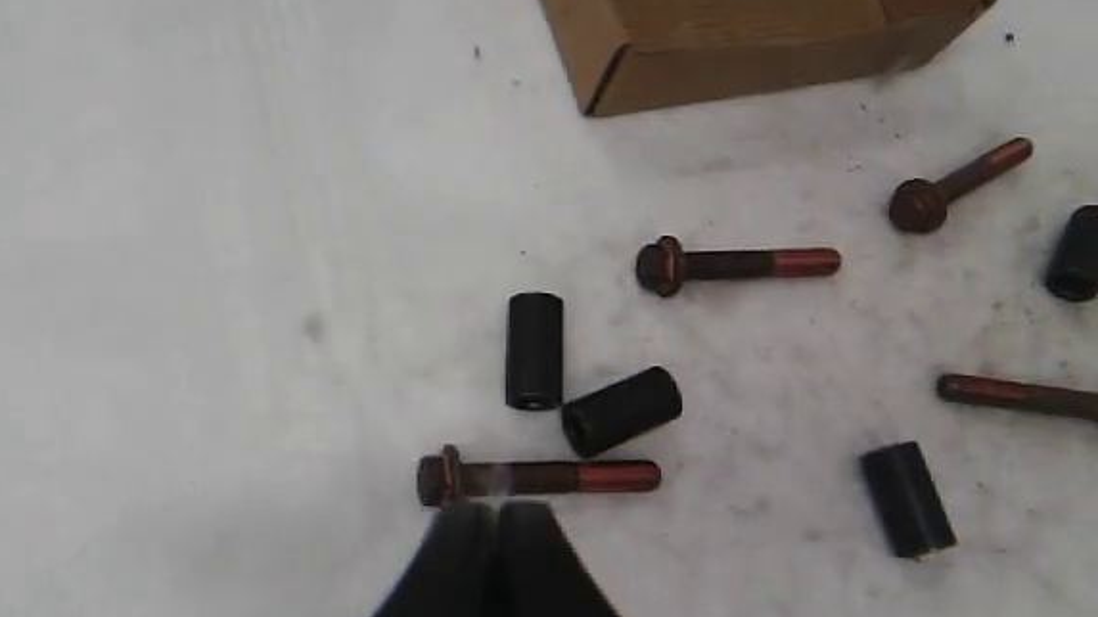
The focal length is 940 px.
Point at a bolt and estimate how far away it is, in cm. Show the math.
Pixel: (443, 478)
Edge pixels: (416, 478), (653, 461)
Apparent span = sqrt((653 - 416)^2 + (478 - 461)^2) = 238 px
Actual span: about 7.2 cm
Distance = focal length * actual span / apparent span = 940 * 7.2 / 238 = 28.4 cm
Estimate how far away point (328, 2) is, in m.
0.33
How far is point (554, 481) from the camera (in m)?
0.27
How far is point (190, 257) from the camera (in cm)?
28.6
